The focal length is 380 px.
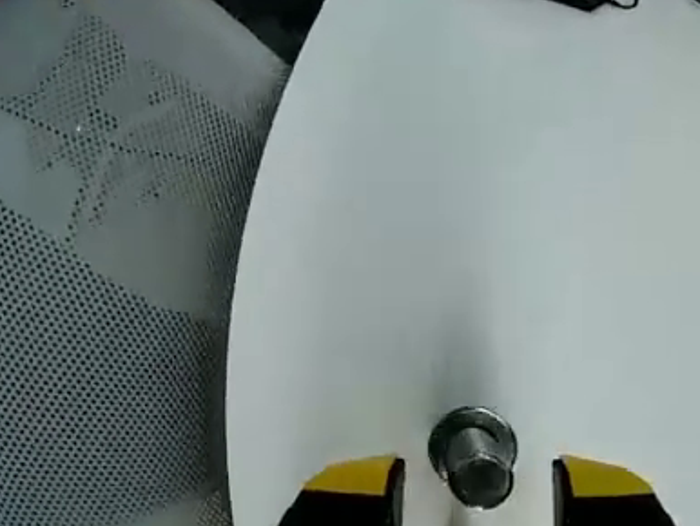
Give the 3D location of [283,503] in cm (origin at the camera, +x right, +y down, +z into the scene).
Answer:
(-4.2, 11.7, 16.4)

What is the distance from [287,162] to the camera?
213mm

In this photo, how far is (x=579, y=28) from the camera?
198mm

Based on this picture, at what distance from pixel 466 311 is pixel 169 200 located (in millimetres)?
170

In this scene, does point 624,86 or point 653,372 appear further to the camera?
point 624,86

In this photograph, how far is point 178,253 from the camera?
0.672ft

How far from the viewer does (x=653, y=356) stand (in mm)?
136

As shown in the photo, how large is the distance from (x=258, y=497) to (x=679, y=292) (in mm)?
244

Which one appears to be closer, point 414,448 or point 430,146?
point 414,448

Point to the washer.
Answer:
[472, 454]

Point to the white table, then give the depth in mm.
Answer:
(639,225), 155 mm

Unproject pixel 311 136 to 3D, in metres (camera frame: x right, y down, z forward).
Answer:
(-0.026, -0.072, 0.214)

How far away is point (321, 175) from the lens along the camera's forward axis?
20.5 centimetres

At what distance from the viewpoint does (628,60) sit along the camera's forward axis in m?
0.182

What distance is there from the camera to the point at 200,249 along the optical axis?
0.217 m

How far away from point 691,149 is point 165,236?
12.32 inches

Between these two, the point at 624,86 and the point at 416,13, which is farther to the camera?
the point at 416,13

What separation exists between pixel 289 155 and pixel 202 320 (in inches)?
4.21

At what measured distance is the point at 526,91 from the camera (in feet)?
0.626

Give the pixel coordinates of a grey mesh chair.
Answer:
(58, 225)
